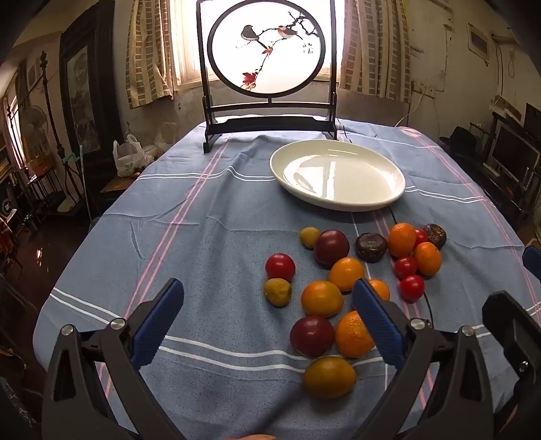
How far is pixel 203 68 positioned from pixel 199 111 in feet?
2.785

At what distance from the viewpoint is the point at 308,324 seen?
6.04 inches

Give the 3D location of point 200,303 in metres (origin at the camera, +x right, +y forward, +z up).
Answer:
(-0.068, 0.192, -0.082)

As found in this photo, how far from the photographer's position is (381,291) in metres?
0.166

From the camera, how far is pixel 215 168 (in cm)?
42.0

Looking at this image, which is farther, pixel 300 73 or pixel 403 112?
pixel 403 112

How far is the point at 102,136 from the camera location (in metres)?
1.025

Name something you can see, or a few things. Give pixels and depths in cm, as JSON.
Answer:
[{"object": "plate", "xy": [338, 174], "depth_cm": 37.8}, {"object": "blue striped tablecloth", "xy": [210, 237], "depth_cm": 25.4}]

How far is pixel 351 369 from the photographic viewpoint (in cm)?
12.2

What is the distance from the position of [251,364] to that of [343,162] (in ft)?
1.343

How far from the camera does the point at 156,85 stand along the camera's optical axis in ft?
2.771

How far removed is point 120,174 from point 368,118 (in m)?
1.570

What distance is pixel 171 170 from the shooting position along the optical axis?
421mm

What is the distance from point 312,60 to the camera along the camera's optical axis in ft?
1.341

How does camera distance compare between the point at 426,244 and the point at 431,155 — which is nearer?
the point at 426,244

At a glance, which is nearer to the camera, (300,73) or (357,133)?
(300,73)

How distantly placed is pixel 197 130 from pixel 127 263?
542mm

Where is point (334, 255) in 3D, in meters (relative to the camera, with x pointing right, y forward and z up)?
(0.072, 0.213, -0.035)
